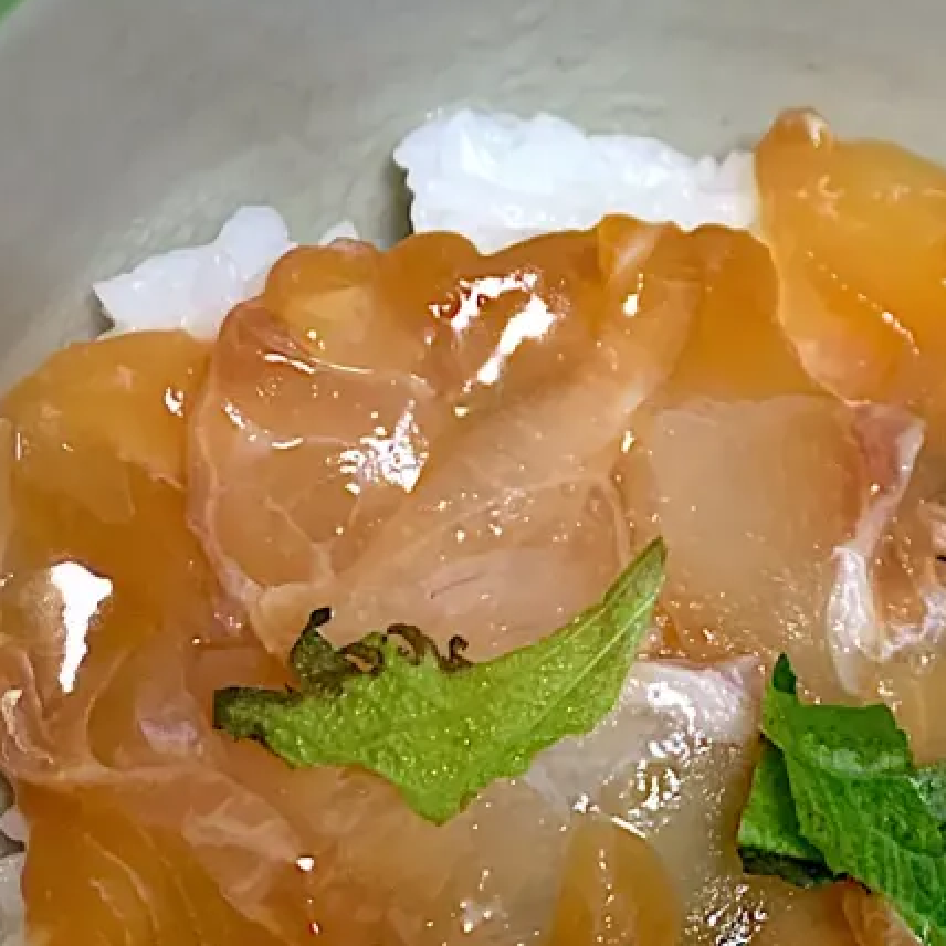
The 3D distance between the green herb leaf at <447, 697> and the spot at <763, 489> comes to 29 mm.
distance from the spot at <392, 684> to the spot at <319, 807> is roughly 10 mm
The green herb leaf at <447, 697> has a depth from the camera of 237 mm.
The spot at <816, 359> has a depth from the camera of 269 mm.
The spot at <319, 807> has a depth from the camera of 239 mm.
